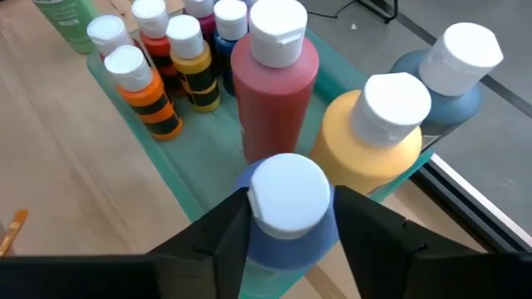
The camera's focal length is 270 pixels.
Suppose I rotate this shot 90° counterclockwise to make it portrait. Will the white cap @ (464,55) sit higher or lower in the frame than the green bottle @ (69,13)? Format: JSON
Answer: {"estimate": "higher"}
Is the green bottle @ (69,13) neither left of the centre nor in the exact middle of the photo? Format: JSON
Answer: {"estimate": "no"}
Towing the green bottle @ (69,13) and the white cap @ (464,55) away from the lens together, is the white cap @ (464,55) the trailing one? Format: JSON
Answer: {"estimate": "yes"}
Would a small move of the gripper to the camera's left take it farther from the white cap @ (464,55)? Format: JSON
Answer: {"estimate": "yes"}
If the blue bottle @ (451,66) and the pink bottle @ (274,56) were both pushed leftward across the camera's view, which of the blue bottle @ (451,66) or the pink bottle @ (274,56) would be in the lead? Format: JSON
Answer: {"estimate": "the pink bottle"}
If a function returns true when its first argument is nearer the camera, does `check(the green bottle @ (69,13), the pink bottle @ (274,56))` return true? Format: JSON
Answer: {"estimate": "no"}
